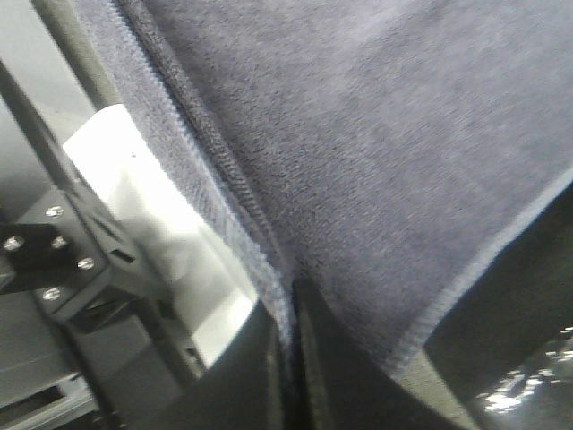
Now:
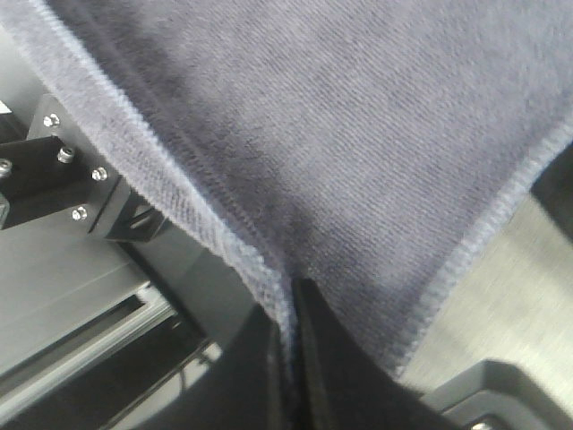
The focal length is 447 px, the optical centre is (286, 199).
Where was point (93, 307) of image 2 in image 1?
[23, 389]
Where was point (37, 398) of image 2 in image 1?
out of view
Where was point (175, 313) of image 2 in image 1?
[97, 407]
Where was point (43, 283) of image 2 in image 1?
out of view
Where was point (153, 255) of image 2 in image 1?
[90, 347]
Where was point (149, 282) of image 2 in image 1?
[76, 374]
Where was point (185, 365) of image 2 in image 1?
out of view
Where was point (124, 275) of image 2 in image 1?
[53, 363]
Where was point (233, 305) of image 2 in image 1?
[160, 404]
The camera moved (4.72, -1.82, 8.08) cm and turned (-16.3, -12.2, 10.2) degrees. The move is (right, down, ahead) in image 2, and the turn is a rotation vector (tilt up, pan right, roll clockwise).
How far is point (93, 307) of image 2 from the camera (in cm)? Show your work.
Same point in image 1: (23, 389)
Lens distortion: small
Corrected for the turn = (23, 389) rotated by (16.3, 12.2, -10.2) degrees = (174, 271)
Disparity in x = 174 - 93 = 81 px
Pixels from centre = 174 - 286 = -112 px
Depth = (focal length · move right - pixels from centre · move ahead) / disparity = (447 · 4.72 - (-112) · 8.08) / 81 = (2109.84 - (-904.96)) / 81 = 3014.8 / 81 = 37.2 cm
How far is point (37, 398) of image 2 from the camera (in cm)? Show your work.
Same point in image 1: out of view, so can't triangulate
Depth ≈ 30.4 cm
